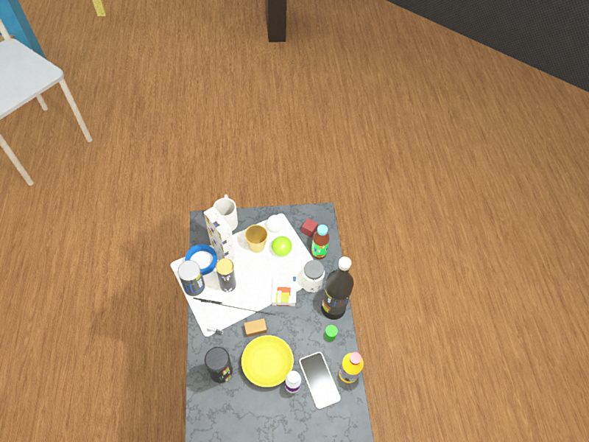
Looking at this photo, what's the depth of the can at x=226, y=275? No need to be exact. Write numbers in words.
One hundred forty-one centimetres.
Estimate depth: the spot at x=373, y=167. No need to be exact. Write numbers in words.
Two hundred sixty-three centimetres.
Seen from the camera, which is farther off, the spot at x=291, y=380 or the cup at x=256, y=237?
The cup at x=256, y=237.
What's the z-distance of the jar at x=313, y=276 from the camera? No need to be exact. Write numbers in words.
One hundred forty-four centimetres.
What's the length of the vector from the jar at x=313, y=276 to the cup at x=256, y=237? No need to be exact. Write numbers in words.
Twenty-seven centimetres.
